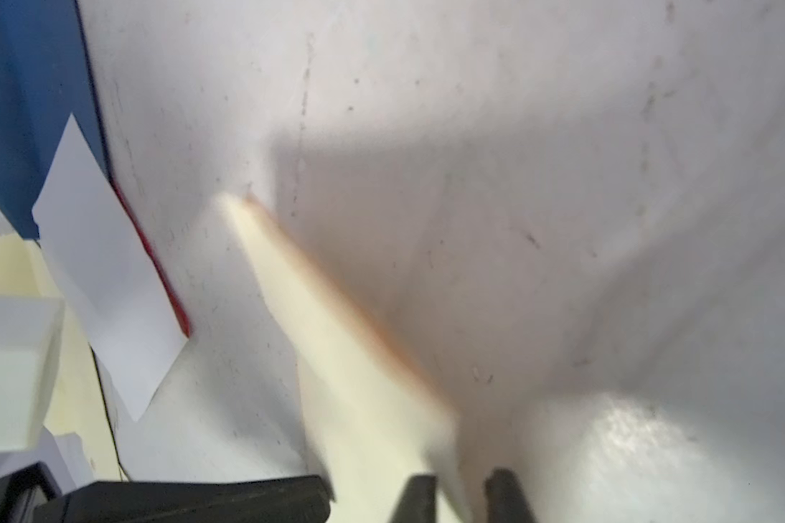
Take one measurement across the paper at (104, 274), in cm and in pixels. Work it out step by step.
Physical size ≈ 12.7 cm
Opposite edges: (48, 171), (162, 379)
Apparent size = sqrt((162 - 48)^2 + (379 - 171)^2) = 237 px
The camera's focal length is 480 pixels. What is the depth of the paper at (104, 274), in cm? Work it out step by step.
Distance from the camera = focal length * physical size / apparent size = 480 * 12.7 / 237 = 25.7 cm
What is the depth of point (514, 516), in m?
0.079
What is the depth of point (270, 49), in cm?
13.8
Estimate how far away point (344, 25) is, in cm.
11.8
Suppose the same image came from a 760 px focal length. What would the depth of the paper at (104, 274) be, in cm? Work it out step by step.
Distance from the camera = focal length * physical size / apparent size = 760 * 12.7 / 237 = 40.7 cm
